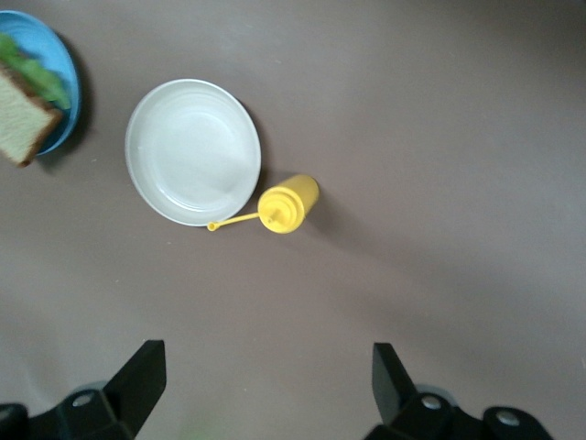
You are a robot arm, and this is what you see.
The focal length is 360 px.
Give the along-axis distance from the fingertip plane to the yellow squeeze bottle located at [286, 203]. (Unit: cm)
19.1
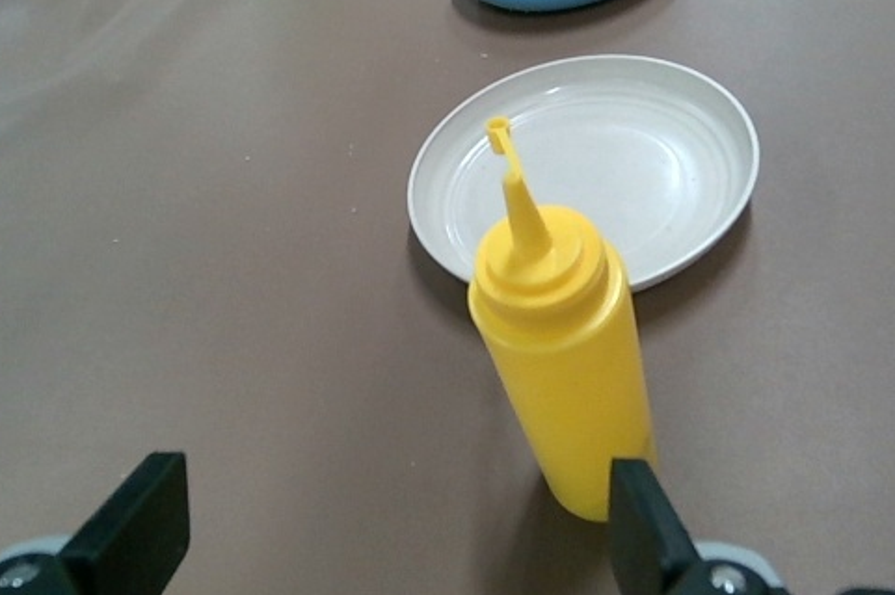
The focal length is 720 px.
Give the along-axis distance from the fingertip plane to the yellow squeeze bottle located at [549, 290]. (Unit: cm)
3.8
